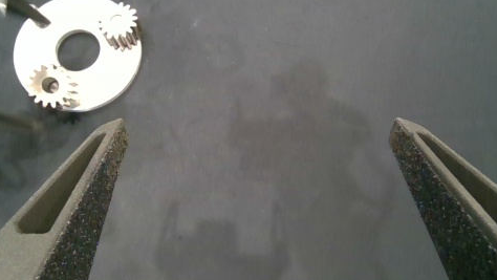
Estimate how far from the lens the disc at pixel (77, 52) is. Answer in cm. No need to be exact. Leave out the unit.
37
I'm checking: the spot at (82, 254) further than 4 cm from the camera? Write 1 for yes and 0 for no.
1
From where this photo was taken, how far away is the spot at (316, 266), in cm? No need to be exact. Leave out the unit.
35
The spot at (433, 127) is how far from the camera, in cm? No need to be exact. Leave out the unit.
39
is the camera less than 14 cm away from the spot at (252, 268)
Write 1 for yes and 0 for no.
0
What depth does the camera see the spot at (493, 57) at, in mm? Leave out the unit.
414
